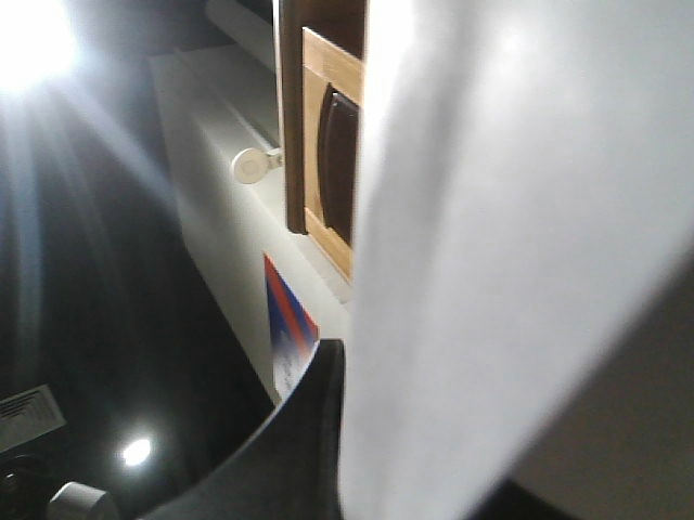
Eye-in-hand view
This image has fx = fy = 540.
> Identify the one closer to the camera: the spot at pixel x=424, y=438 or the spot at pixel x=519, y=206.
the spot at pixel x=519, y=206
> the depth at the spot at pixel x=449, y=126, in centimetres? Roughly is fine.
6 cm
> Along the viewing direction, how far away is the spot at pixel x=233, y=478, in centimetres? Roughly is fine.
7 cm
> Could you estimate how far the spot at pixel x=363, y=339 is from the camera, in centimetres? Roughly is fine.
8 cm
> The spot at pixel x=233, y=478 to the spot at pixel x=363, y=339, how far, in centimetres? Roughly is fine.
3 cm
> does the spot at pixel x=413, y=88 exceed 4 cm in distance from the camera
yep
> Quick one: depth of the spot at pixel x=445, y=404, in centimetres? Roughly is fine.
6 cm
